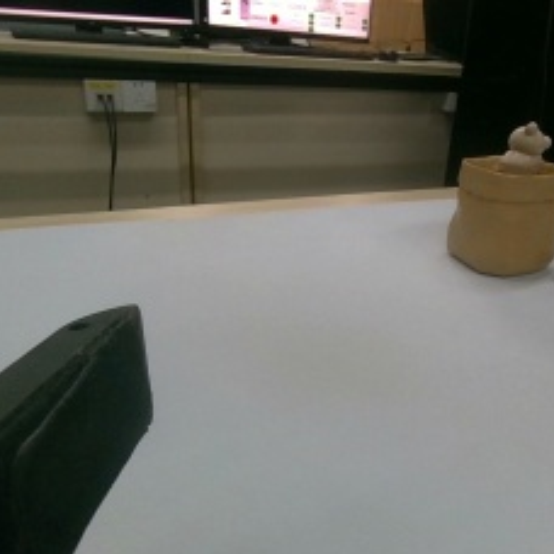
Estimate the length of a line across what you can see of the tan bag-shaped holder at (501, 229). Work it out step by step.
True size ≈ 7.5 cm
Edge pixels: (498, 275), (511, 174)
Apparent size = √((511 − 498)² + (275 − 174)²) = 102 px
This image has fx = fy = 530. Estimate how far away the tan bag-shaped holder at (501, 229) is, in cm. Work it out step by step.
Depth = focal length × true size / apparent size = 530 × 7.5 / 102 = 39.0 cm
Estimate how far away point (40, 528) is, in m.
0.062
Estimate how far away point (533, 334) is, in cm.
32.4
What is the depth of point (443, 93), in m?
1.778
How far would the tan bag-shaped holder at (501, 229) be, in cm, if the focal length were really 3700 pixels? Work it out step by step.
Depth = focal length × true size / apparent size = 3700 × 7.5 / 102 = 272.1 cm
